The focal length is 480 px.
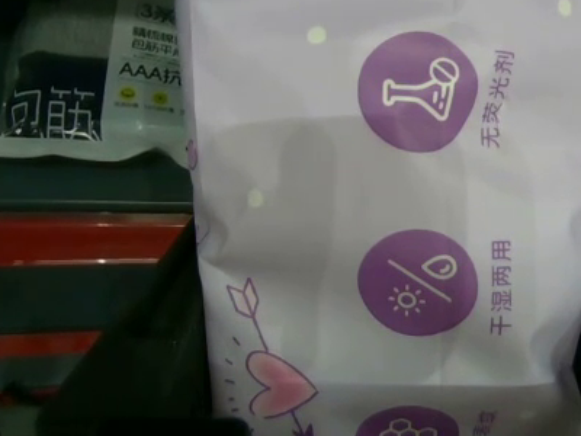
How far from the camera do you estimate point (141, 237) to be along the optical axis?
332 millimetres

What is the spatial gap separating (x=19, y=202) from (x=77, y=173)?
0.122 ft

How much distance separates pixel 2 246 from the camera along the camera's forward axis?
1.079 feet

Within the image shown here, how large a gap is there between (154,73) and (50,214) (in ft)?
0.36

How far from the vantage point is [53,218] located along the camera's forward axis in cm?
32.0

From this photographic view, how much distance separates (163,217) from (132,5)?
146 millimetres

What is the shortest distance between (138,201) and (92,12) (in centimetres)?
12.9

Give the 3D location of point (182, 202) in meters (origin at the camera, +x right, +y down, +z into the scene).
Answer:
(-0.072, -0.010, 0.332)

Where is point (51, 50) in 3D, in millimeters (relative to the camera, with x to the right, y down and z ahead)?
(-149, -106, 318)

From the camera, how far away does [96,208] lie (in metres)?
0.32

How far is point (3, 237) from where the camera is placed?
0.32m

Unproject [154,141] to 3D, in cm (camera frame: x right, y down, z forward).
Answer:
(-8.4, -4.7, 31.0)

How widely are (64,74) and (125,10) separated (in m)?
0.06

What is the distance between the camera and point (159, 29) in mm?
332

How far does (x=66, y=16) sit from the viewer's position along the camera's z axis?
329 millimetres

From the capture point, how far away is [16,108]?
0.997 feet

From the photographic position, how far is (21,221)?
12.53 inches
